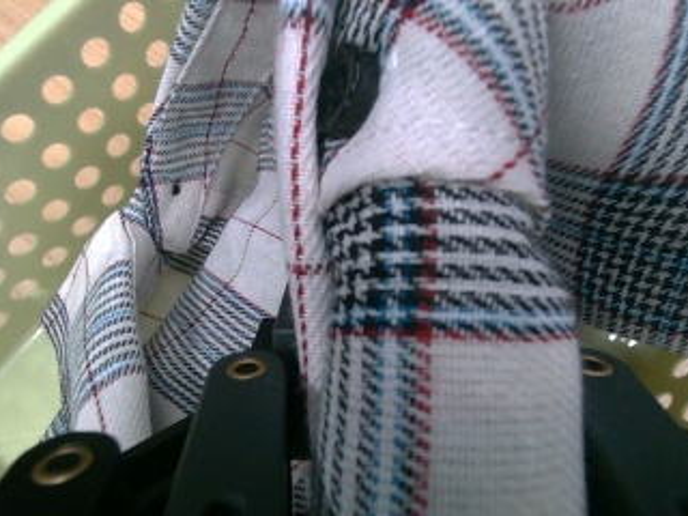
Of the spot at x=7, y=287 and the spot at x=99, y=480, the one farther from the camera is the spot at x=7, y=287.
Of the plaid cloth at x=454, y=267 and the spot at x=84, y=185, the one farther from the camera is the spot at x=84, y=185.
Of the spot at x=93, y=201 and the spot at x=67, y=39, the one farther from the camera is the spot at x=93, y=201.
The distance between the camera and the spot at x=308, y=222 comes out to 0.068m.
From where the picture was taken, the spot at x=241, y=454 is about 0.062m away.
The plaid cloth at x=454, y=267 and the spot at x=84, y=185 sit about 0.149m from each other.
